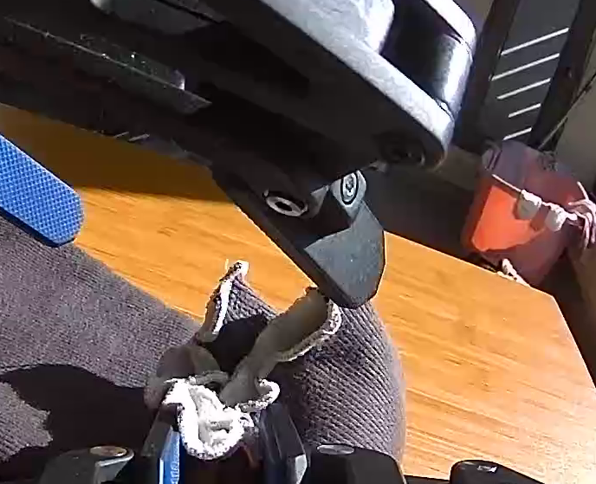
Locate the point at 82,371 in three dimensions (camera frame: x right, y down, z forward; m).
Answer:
(-0.069, 0.042, 0.198)

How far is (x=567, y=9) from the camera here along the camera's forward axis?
2263mm

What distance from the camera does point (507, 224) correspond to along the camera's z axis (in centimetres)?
193.9

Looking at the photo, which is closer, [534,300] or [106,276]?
[106,276]

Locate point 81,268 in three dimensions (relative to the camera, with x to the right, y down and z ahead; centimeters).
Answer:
(-8.4, 1.0, 24.2)

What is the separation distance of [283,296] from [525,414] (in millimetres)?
132

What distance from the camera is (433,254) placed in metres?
0.429

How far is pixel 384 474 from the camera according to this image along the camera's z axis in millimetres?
90

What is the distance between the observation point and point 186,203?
377 millimetres

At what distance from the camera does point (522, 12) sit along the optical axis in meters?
2.318

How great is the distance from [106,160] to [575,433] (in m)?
0.316

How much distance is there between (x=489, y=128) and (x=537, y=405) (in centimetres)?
234.9

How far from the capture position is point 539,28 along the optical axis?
7.624 feet

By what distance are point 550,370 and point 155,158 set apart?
0.922 feet

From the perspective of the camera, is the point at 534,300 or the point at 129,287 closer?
the point at 129,287

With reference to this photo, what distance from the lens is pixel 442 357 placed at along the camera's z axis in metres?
0.311

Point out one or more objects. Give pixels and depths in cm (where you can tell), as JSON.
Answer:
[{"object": "pale frilled cuff", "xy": [212, 416]}, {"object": "cloth", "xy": [4, 321], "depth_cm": 20.3}]
